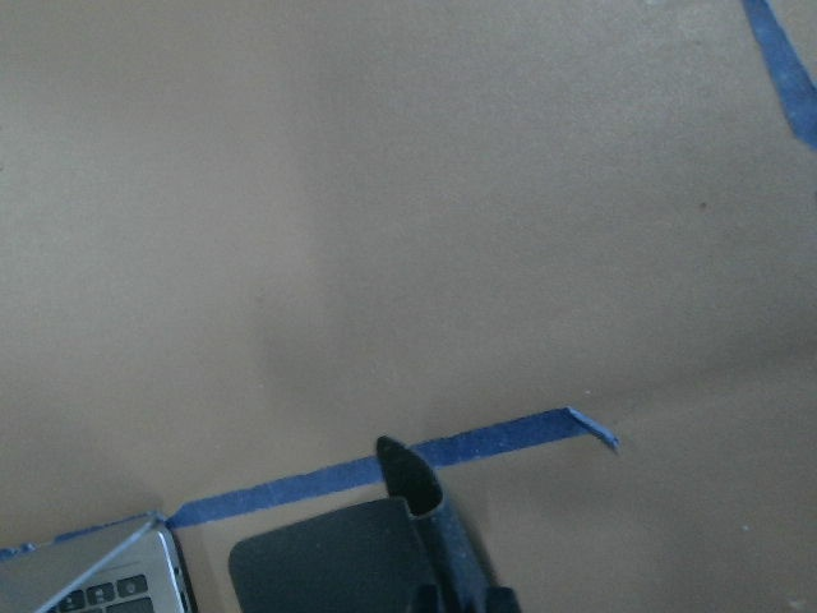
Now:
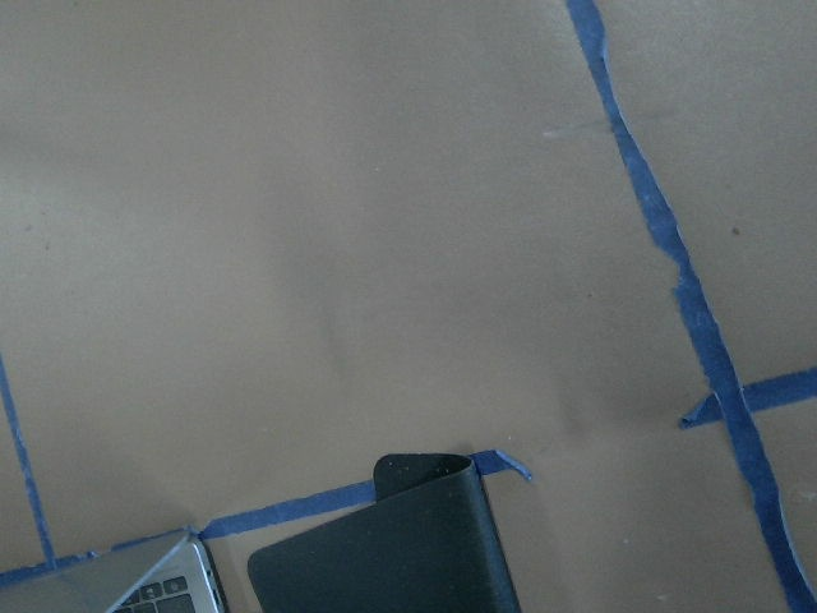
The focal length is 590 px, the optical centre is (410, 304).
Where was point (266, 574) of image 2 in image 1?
[251, 571]
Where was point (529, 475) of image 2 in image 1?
[614, 440]
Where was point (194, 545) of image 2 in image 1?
[160, 535]
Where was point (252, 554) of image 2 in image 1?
[234, 547]
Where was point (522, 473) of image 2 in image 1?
[605, 437]
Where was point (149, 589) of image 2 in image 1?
[99, 591]
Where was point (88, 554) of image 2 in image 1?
[24, 547]
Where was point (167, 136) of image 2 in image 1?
[159, 29]
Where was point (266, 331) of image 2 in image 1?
[268, 263]
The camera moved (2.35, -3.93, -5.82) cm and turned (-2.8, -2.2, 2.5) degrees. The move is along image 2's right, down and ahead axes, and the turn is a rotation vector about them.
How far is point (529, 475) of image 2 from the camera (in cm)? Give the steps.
In image 1: (614, 440)
Lens distortion: small
Corrected for the turn = (614, 440) rotated by (2.8, 2.2, -2.5) degrees = (643, 402)
Disparity in x = 643 - 529 = 114 px
Pixels from centre = 643 - 410 = 233 px
Depth = (focal length · move right - pixels from centre · move ahead) / disparity = (590 · 2.35 - 233 · (-5.82)) / 114 = (1386.5 - (-1356.06)) / 114 = 2742.56 / 114 = 24.1 cm
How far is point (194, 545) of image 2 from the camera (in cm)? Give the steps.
In image 1: (160, 535)
Lens distortion: small
Corrected for the turn = (160, 535) rotated by (2.8, 2.2, -2.5) degrees = (200, 509)
Disparity in y = 509 - 545 = -36 px
Pixels from centre = 509 - 304 = 205 px
Depth = (focal length · move down - pixels from centre · move ahead) / disparity = (590 · (-3.93) - 205 · (-5.82)) / (-36) = (-2318.7 - (-1193.1)) / (-36) = -1125.6 / (-36) = 31.3 cm
